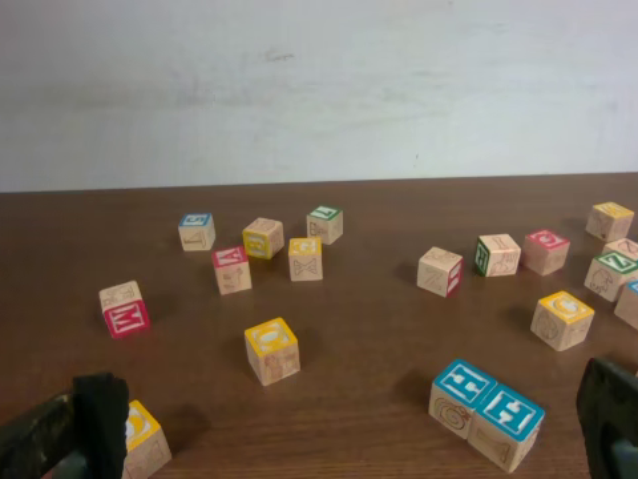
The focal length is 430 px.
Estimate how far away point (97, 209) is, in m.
0.569
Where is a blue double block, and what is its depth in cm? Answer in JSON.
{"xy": [488, 398], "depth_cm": 26.3}
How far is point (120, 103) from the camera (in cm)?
56.3
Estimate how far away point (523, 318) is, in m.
0.369
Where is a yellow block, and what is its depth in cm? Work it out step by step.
Location: (568, 308)
Endpoints: (549, 296), (582, 317)
Size in the image = sqrt((582 - 549)^2 + (317 - 296)^2) = 39 px
True size: about 2.8 cm
Depth = focal length * true size / size in the image = 430 * 2.8 / 39 = 30.9 cm
